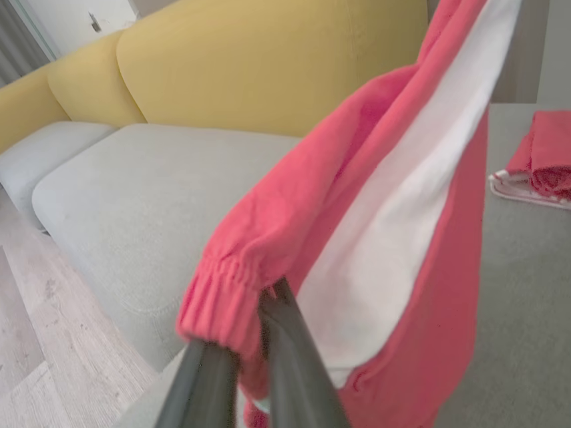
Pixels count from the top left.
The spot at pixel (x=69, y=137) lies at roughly 155.8 centimeters from the camera.
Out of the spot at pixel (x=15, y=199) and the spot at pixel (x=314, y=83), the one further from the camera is the spot at pixel (x=15, y=199).
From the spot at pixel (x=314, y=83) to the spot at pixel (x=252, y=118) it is 25.1 centimeters.
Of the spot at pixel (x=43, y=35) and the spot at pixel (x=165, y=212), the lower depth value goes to the spot at pixel (x=165, y=212).
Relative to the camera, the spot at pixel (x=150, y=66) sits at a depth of 112.7 centimeters.
